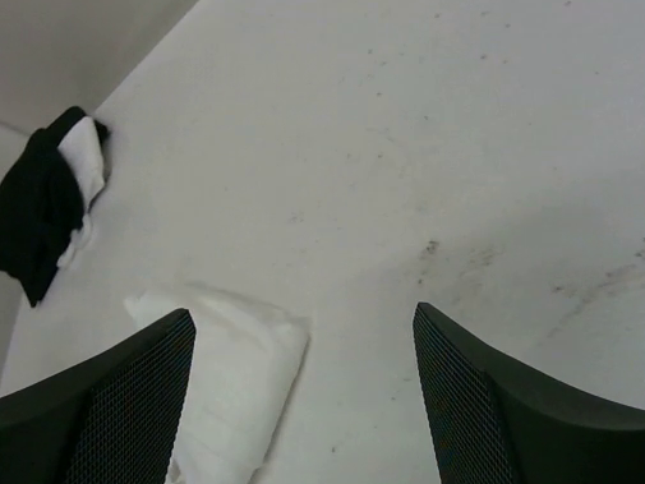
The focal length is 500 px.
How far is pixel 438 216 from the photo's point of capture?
0.26 meters

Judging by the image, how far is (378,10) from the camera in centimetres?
34.9

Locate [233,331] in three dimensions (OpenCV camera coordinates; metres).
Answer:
(-0.056, 0.056, 0.312)

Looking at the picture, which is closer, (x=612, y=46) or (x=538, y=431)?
(x=538, y=431)

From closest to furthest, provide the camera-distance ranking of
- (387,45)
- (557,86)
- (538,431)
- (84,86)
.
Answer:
(538,431), (557,86), (387,45), (84,86)

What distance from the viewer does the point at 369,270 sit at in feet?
0.92

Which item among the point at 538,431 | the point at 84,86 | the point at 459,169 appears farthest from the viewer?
the point at 84,86

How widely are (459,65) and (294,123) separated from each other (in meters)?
0.14

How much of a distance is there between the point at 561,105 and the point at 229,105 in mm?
311

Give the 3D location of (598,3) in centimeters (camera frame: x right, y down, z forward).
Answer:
(12.8, -11.1, 23.4)

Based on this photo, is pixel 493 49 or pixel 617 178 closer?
pixel 617 178

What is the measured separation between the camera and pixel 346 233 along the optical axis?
30.3 centimetres

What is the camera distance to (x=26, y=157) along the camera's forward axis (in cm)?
68.9

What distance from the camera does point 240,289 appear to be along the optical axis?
14.21 inches

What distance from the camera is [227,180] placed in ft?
1.39

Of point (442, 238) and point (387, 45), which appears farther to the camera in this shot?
point (387, 45)

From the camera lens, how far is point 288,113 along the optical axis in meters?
0.39

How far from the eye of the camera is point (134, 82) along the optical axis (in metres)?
0.69

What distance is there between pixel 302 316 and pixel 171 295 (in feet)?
0.36

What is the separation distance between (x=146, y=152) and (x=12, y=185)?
0.818ft

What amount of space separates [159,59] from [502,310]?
578mm

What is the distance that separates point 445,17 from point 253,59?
211mm

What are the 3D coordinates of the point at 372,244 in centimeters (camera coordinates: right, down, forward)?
(2.8, 0.2, 28.6)
